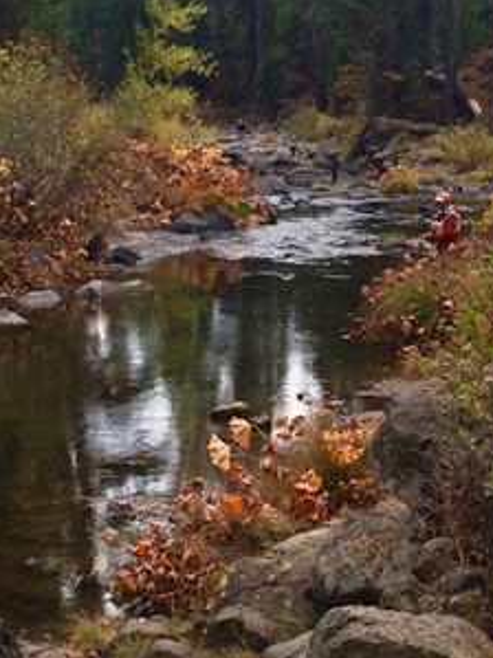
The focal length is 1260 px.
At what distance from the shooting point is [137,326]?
1614 centimetres

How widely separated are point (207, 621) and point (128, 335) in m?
8.44

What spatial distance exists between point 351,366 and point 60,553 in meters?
5.53

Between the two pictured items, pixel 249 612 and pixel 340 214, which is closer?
pixel 249 612

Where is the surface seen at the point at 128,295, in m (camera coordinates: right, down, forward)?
(-1.69, -0.48, 18.09)

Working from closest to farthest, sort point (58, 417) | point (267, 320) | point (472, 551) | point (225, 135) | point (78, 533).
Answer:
point (472, 551) < point (78, 533) < point (58, 417) < point (267, 320) < point (225, 135)

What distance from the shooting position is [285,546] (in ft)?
25.6

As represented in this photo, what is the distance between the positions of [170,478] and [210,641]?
129 inches

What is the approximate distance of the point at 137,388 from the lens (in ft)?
43.3

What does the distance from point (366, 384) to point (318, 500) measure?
14.3 feet

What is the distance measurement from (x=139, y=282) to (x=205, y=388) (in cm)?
619

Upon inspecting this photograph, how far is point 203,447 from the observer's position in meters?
11.1

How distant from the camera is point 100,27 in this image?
57123mm

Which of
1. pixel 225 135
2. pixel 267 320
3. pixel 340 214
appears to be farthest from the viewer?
pixel 225 135

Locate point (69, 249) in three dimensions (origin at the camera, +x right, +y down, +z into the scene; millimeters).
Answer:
(-2798, -1253, 19895)

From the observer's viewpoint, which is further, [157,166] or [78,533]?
[157,166]

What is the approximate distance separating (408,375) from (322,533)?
5220 mm

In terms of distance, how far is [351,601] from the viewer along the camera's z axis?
6599mm

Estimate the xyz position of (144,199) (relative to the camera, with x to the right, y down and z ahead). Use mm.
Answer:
(-2060, -2614, 25304)

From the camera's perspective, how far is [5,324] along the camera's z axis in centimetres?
1599

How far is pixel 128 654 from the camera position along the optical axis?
280 inches

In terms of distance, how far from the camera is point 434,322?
14.1 m
